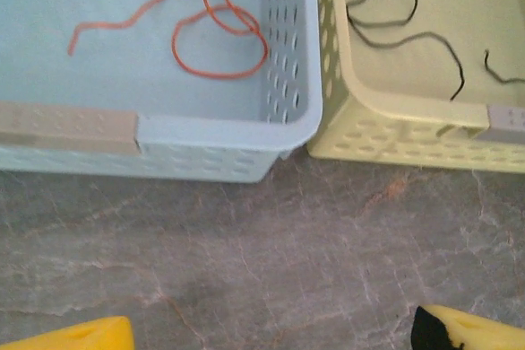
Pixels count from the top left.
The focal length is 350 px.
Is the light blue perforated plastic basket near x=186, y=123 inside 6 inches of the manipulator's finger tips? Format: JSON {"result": true}
